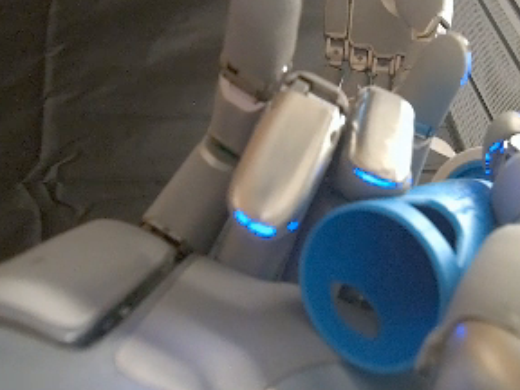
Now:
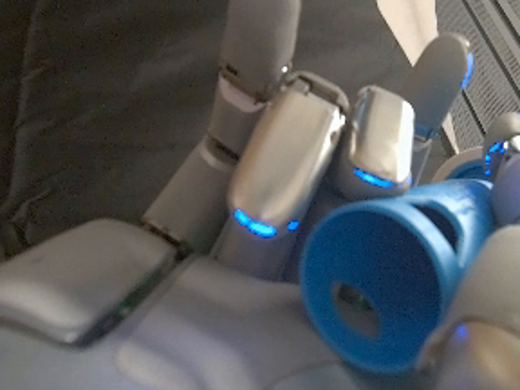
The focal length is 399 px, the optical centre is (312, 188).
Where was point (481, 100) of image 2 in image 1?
[483, 73]
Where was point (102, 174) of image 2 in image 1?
[122, 140]
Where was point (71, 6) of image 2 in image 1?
out of view
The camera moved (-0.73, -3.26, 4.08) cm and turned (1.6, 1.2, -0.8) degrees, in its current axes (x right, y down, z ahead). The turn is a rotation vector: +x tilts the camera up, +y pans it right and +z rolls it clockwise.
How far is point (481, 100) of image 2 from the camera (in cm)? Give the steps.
Match in image 1: (483, 73)
Lens distortion: small, but non-square pixels can throw off triangulation
Depth ≈ 127.9 cm
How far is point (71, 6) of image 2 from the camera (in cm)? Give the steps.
Match in image 1: out of view, so can't triangulate
Depth ≈ 60.8 cm
